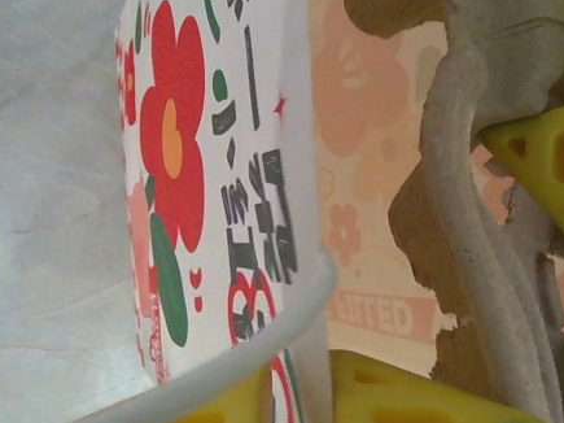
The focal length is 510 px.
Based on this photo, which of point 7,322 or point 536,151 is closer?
point 536,151

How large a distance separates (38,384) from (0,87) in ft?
0.63

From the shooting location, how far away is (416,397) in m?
0.07

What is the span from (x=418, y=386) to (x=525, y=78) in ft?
0.20

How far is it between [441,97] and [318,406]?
5.6 centimetres

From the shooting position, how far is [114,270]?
33.7cm

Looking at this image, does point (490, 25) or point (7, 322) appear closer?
point (490, 25)

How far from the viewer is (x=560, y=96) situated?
0.325 ft

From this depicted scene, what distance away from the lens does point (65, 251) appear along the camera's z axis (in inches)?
13.06

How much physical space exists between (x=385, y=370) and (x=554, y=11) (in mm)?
75

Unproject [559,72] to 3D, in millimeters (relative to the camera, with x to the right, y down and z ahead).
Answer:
(53, -27, 95)

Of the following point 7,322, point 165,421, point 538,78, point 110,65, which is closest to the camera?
point 165,421

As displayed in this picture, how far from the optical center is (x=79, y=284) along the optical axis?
0.33 meters

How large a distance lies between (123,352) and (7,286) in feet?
0.28

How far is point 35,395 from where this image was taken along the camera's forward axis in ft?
1.06

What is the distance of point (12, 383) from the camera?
32.1cm

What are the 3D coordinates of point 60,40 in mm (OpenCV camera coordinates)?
(-150, -115, 340)

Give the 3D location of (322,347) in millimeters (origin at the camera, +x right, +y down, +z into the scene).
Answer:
(6, 21, 80)

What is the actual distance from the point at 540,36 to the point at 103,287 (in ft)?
0.99

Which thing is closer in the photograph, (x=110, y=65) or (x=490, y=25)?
(x=490, y=25)

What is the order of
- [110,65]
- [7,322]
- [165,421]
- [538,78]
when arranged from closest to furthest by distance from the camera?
[165,421]
[538,78]
[7,322]
[110,65]

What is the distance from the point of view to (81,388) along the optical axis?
1.076 feet

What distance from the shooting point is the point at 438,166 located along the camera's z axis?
3.20 inches
